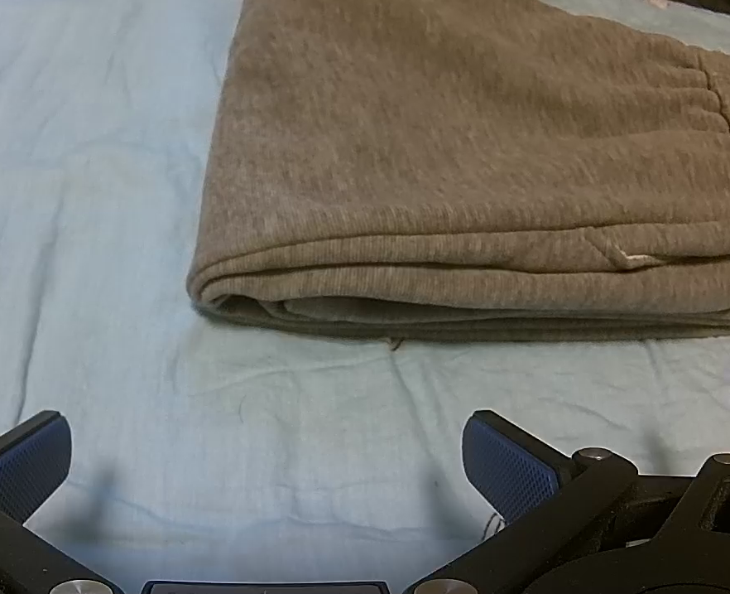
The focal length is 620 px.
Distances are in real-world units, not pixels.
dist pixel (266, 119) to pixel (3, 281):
129 millimeters
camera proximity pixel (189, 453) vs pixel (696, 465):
pixel (189, 453)
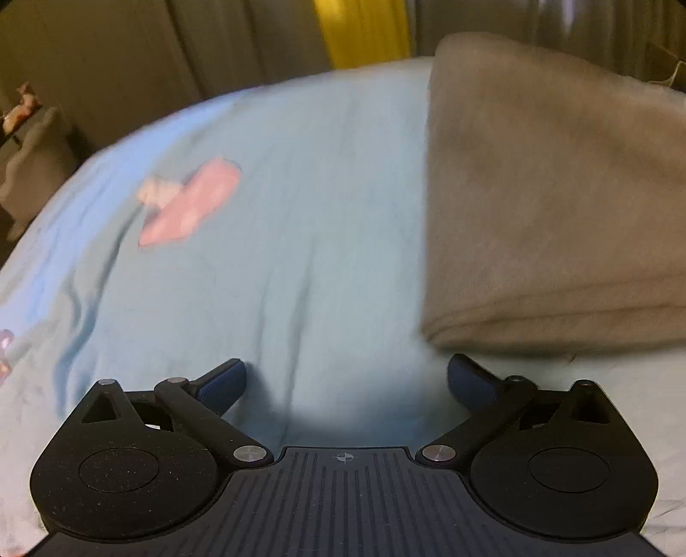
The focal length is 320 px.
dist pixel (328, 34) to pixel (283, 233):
1011 millimeters
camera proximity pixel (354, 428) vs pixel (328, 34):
pixel (354, 428)
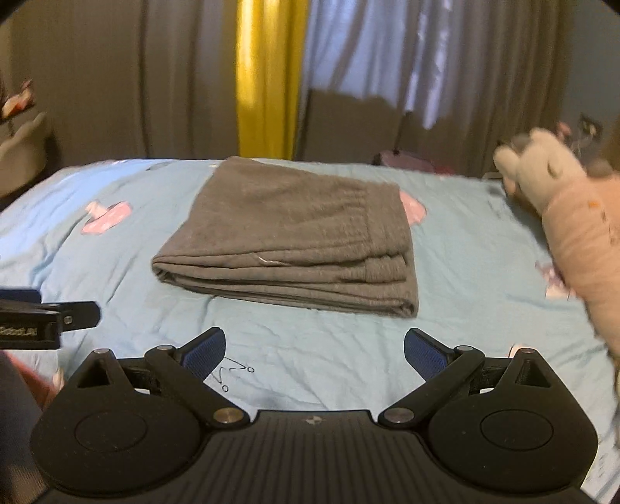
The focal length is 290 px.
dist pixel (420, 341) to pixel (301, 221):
270 millimeters
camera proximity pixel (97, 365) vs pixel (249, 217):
pixel (97, 365)
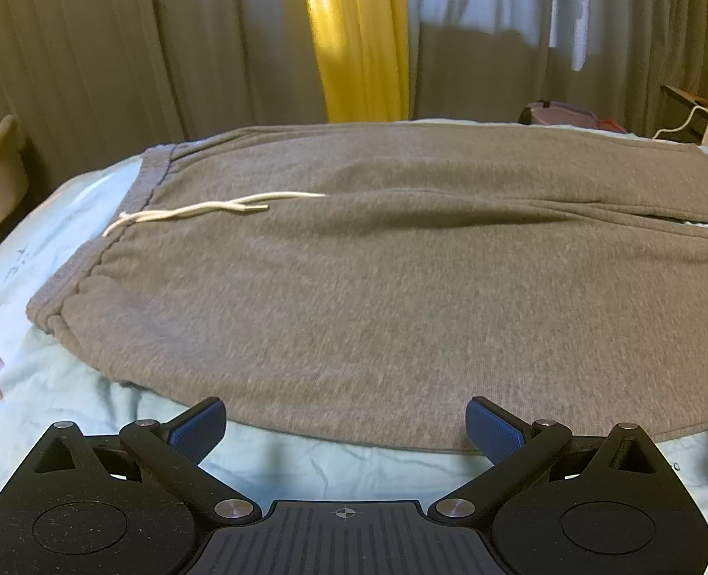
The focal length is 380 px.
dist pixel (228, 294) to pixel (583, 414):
254 millimeters
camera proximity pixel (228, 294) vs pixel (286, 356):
pixel (286, 356)
